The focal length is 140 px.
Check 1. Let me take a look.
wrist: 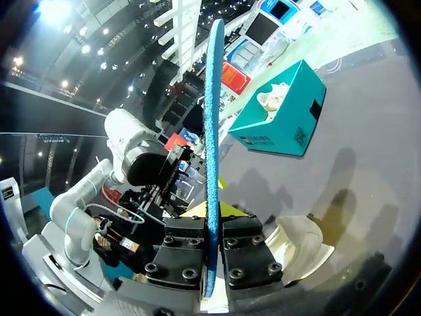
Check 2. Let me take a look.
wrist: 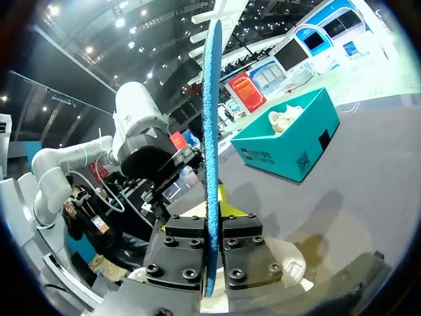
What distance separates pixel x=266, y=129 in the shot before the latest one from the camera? 35 centimetres.
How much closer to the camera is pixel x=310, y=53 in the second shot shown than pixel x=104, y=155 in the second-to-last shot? 175 centimetres.
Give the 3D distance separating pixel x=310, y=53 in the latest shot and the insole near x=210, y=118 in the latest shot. 711 centimetres.
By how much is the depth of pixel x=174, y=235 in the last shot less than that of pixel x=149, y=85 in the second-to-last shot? 637 centimetres.
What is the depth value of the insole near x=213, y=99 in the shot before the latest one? 7 centimetres.
